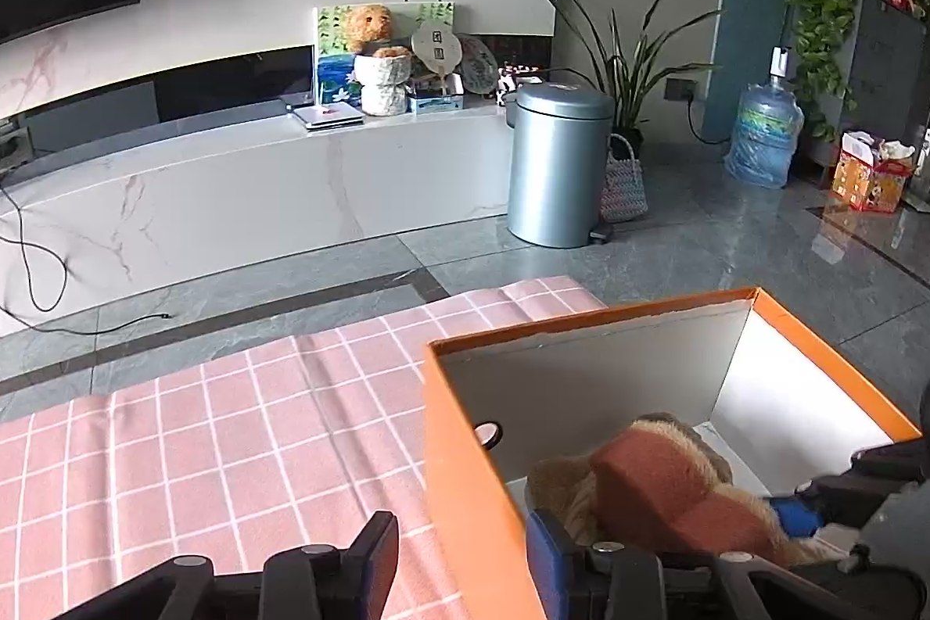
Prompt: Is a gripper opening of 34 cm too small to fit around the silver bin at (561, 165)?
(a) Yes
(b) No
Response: (b)

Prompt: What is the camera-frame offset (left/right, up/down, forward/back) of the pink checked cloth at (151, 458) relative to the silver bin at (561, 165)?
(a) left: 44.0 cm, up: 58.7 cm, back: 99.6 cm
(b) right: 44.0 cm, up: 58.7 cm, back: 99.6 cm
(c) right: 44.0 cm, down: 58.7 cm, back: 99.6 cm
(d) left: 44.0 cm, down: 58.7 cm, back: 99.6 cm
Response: (d)

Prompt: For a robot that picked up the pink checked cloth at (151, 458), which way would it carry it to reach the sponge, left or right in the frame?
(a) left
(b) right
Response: (b)

